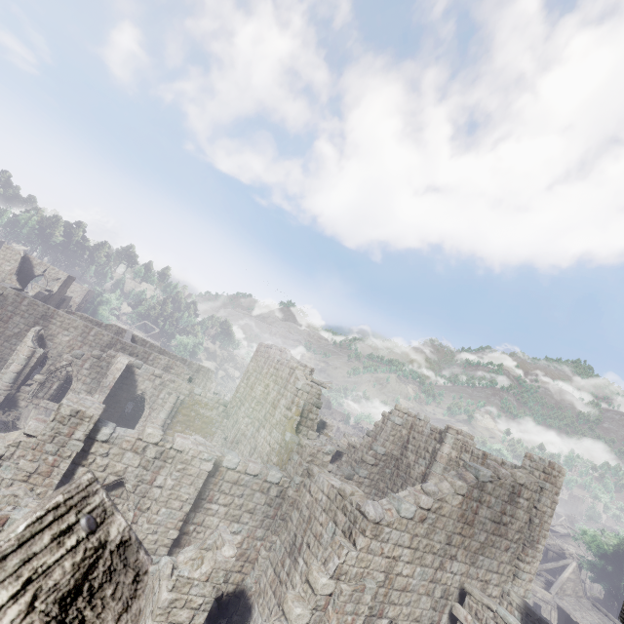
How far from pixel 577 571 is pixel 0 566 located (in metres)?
47.4

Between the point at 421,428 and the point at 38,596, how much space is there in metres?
24.3

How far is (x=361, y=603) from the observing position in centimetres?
1005

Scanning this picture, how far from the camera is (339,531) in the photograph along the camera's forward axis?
37.4 feet

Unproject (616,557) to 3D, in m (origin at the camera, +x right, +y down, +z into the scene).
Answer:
(38.24, 30.77, 39.16)

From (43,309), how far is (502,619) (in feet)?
109

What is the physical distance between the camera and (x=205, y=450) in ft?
41.8

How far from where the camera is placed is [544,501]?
14.5 meters

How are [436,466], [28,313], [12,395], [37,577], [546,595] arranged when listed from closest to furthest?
1. [37,577]
2. [436,466]
3. [12,395]
4. [28,313]
5. [546,595]

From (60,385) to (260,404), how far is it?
16825mm

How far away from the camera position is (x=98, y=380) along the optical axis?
23.3 meters

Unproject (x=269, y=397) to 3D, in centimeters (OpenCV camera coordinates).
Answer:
(-305, 614, 2244)

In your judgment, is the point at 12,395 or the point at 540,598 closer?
the point at 12,395

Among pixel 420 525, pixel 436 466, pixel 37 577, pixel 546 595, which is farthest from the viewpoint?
pixel 546 595

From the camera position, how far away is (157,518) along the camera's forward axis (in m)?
11.9

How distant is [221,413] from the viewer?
27.2 meters

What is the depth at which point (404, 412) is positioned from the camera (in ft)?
75.8

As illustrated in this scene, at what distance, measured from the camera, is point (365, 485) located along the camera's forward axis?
21797 mm

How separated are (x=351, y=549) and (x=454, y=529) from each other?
4916 millimetres

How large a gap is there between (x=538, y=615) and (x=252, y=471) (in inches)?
506

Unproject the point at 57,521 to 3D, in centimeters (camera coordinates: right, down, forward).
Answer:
(-54, 44, 66)

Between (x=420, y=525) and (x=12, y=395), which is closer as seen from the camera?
(x=420, y=525)

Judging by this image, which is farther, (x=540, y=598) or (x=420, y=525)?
(x=540, y=598)
